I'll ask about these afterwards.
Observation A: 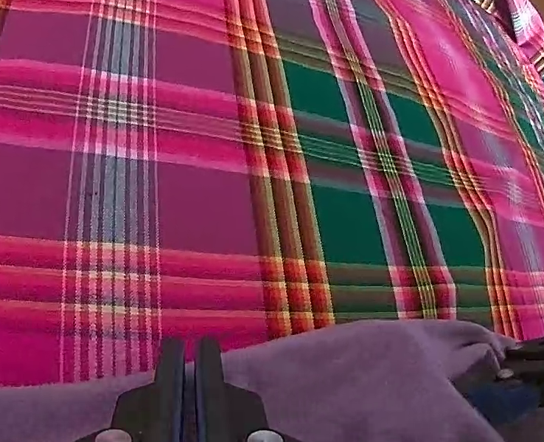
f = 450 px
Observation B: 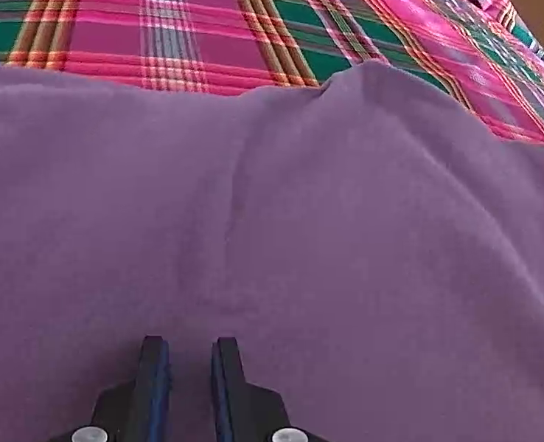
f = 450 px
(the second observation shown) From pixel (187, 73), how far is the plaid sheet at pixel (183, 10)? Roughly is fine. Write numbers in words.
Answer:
eight centimetres
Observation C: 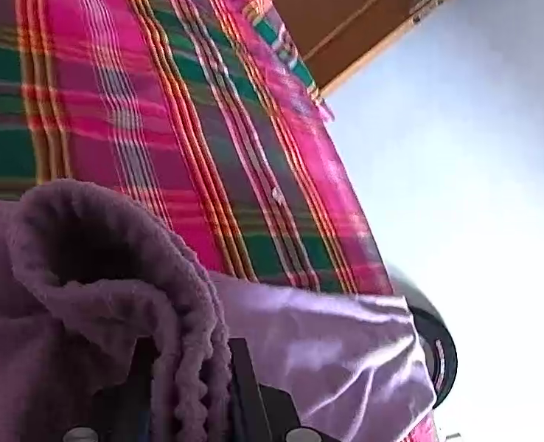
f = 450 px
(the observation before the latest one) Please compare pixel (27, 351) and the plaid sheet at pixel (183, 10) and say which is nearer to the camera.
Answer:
pixel (27, 351)
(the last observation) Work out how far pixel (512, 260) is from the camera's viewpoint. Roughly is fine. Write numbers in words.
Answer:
one hundred thirty-two centimetres
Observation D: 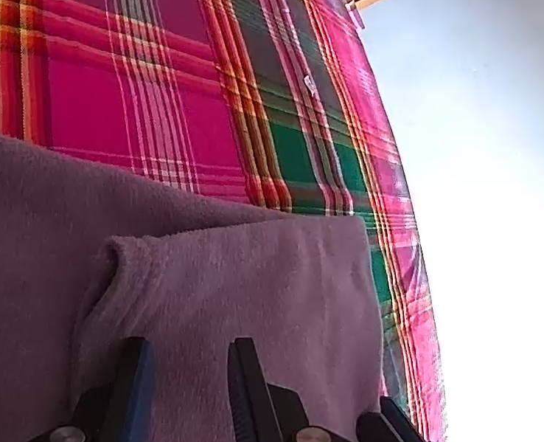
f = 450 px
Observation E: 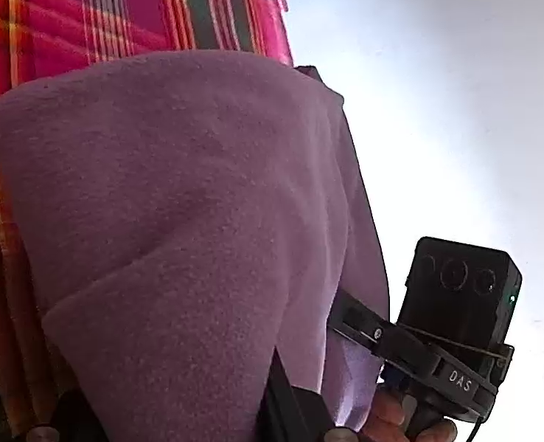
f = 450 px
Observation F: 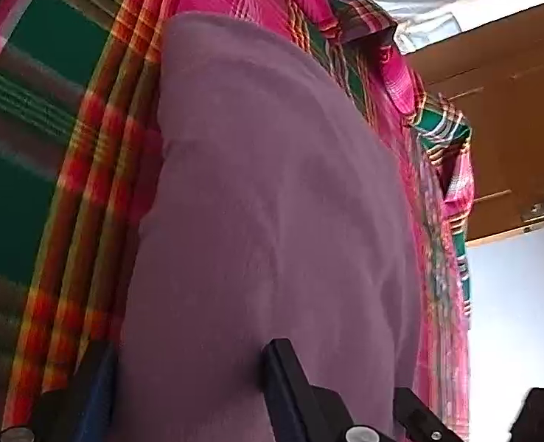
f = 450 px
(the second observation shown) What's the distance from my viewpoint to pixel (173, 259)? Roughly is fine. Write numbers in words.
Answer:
thirteen centimetres
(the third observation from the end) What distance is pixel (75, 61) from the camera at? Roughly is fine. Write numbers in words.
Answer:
fifteen centimetres
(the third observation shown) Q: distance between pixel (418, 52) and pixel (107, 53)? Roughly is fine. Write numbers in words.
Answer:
one hundred thirty-eight centimetres
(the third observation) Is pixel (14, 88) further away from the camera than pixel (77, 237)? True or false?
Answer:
true
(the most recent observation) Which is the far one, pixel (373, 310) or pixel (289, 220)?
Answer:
pixel (373, 310)
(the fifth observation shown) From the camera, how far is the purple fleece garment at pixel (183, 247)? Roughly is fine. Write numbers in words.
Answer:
nine centimetres
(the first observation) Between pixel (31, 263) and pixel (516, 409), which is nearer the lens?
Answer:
pixel (31, 263)
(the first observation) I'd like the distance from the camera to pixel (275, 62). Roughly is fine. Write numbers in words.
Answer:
twenty-three centimetres
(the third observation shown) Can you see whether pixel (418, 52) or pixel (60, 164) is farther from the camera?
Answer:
pixel (418, 52)
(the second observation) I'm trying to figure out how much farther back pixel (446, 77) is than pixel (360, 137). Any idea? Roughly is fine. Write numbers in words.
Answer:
thirteen centimetres
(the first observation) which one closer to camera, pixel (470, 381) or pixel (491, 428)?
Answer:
pixel (491, 428)
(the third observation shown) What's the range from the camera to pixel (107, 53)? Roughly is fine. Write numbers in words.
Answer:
thirty-four centimetres
